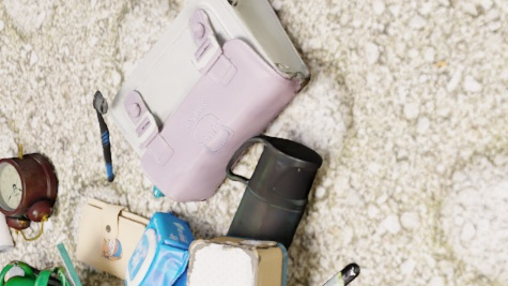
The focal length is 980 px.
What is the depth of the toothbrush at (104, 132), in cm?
111.1
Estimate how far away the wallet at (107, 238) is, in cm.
119.3
